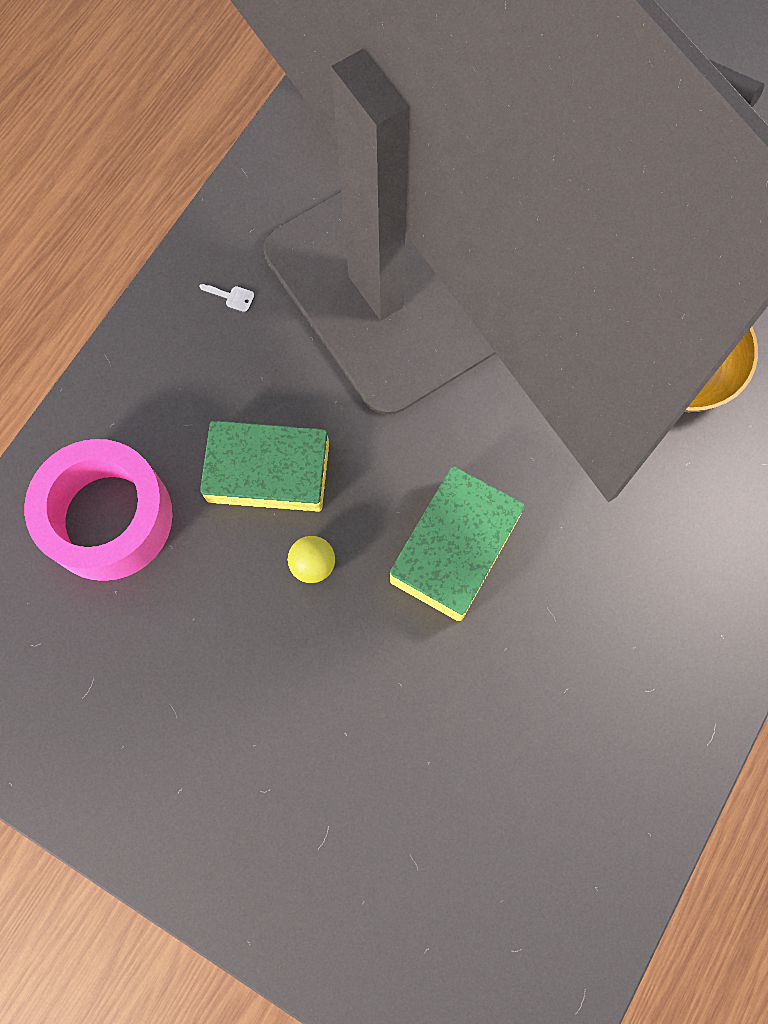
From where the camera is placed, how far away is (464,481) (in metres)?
0.798

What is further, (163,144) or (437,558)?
(163,144)

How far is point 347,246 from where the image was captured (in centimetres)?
83.0

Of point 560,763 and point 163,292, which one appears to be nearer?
point 560,763

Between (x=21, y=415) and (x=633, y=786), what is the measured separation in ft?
4.807

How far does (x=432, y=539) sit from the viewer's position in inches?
30.89

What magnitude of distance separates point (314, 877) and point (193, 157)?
5.451 ft

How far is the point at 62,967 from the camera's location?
1.572 metres

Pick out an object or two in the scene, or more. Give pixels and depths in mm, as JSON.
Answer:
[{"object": "ball", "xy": [311, 559], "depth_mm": 780}]

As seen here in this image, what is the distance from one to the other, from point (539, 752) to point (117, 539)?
1.270 feet

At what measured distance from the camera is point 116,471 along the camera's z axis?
2.701 ft

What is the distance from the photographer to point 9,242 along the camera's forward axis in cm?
194.7

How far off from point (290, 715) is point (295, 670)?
3.7cm

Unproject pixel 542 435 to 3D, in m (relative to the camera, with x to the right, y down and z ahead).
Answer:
(0.142, -0.069, 0.850)

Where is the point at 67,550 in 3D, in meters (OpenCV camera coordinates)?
(-0.259, 0.031, 0.774)

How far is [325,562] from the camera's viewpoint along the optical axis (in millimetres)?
785

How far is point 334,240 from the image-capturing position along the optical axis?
0.895 metres

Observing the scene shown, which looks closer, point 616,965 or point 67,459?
point 616,965
